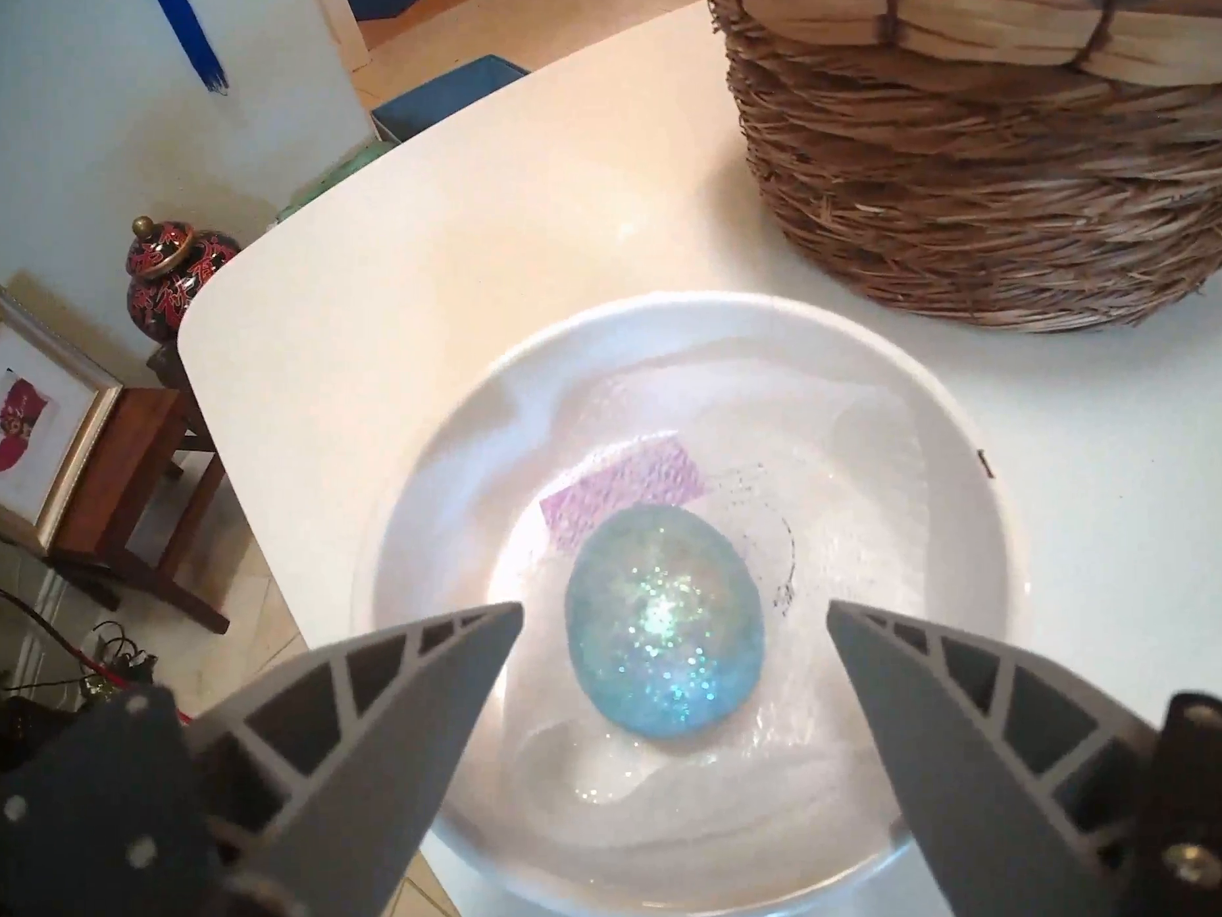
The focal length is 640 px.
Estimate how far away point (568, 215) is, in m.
0.279
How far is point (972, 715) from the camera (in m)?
0.073
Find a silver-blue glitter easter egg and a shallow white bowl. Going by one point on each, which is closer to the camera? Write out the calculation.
Silver-blue glitter easter egg: at (659, 605), depth ≈ 11.4 cm
Shallow white bowl: at (846, 478), depth ≈ 16.7 cm
Compare the depths: 11.4 < 16.7
Answer: silver-blue glitter easter egg
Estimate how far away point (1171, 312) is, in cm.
21.3
